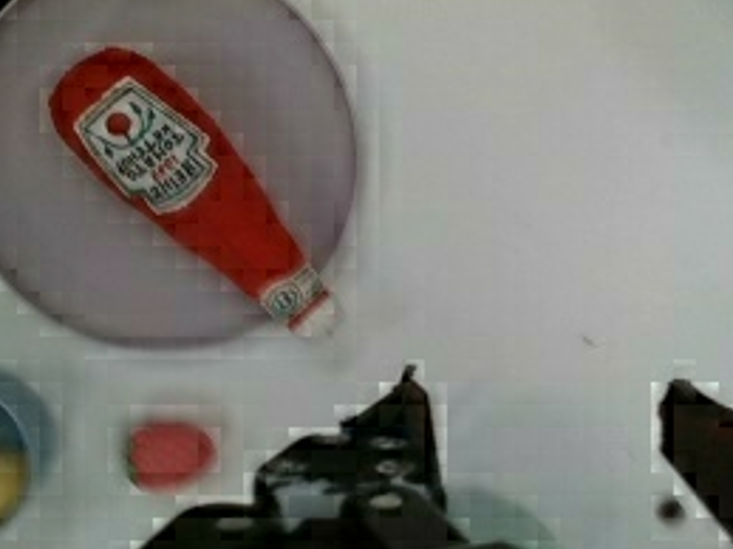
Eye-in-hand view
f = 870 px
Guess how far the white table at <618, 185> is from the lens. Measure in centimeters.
55.8 cm

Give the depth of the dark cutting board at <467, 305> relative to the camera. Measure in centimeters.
This photo doesn't show any dark cutting board.

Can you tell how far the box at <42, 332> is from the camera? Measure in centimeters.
I can't see the box here.

